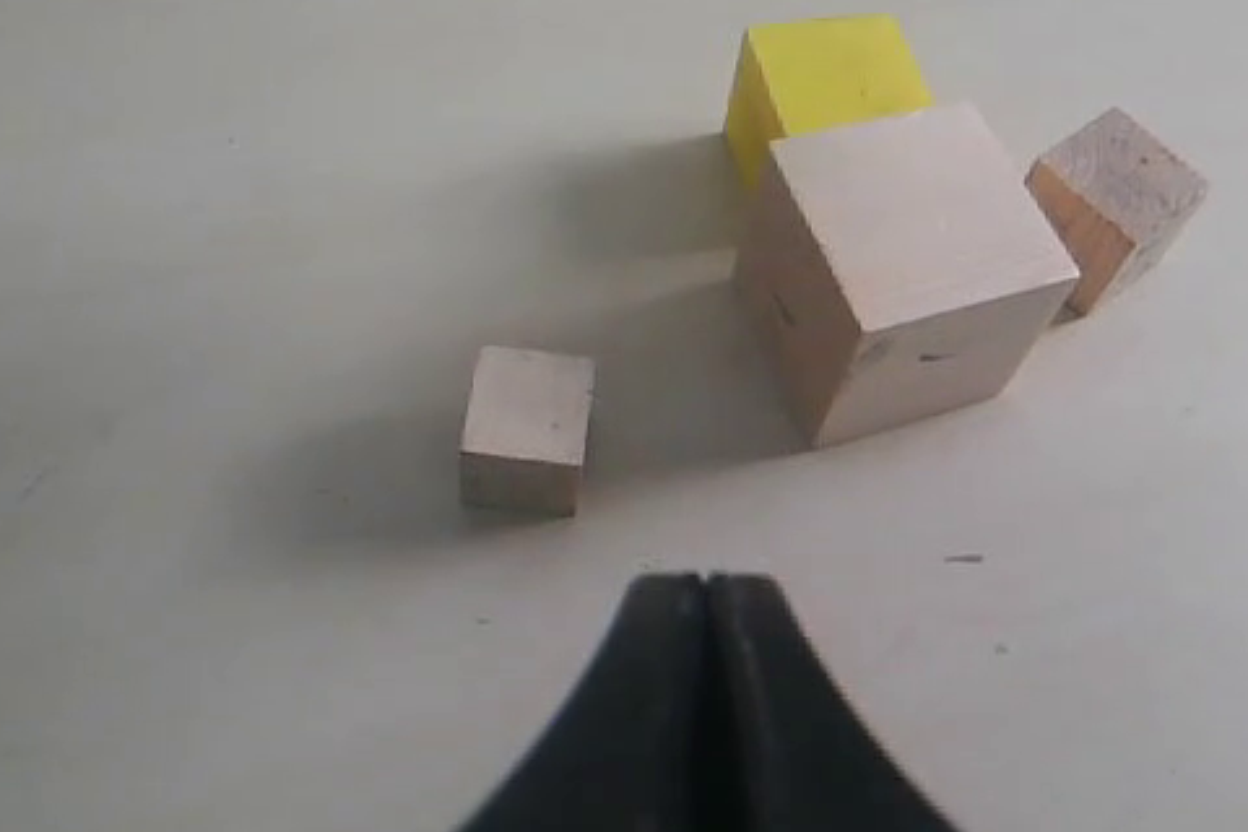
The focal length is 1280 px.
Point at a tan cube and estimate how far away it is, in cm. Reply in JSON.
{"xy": [906, 271], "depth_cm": 40.3}
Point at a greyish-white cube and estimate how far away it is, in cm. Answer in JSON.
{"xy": [531, 399], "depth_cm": 40.7}
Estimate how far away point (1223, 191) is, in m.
0.55
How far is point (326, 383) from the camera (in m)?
0.45
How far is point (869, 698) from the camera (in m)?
0.41
